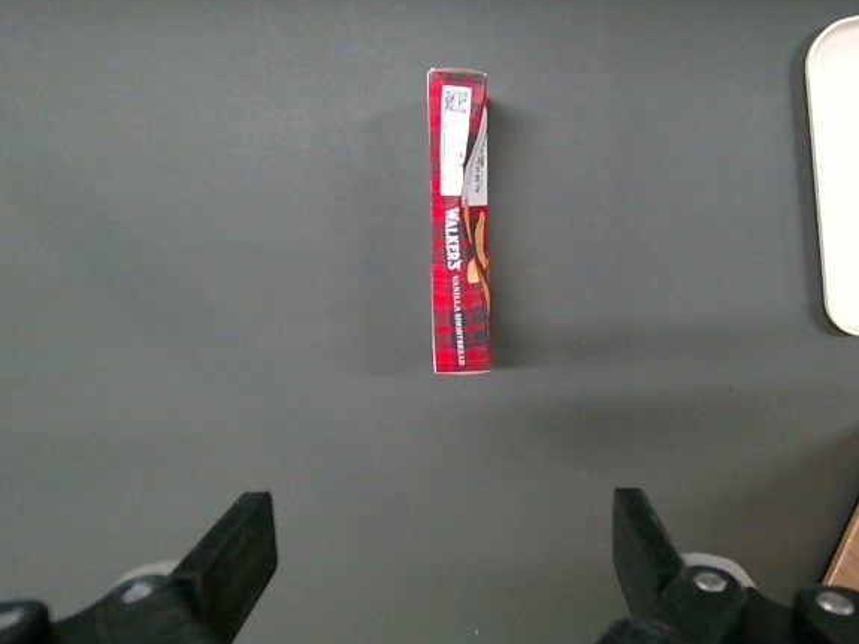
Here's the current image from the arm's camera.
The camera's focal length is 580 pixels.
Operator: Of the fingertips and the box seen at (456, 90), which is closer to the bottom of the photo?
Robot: The fingertips are closer to the bottom edge than the box seen at (456, 90).
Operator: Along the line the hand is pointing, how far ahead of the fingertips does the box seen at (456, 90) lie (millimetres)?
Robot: The box seen at (456, 90): 255 mm.
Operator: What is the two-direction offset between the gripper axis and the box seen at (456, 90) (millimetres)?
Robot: It's 4 mm to the left and 159 mm up.
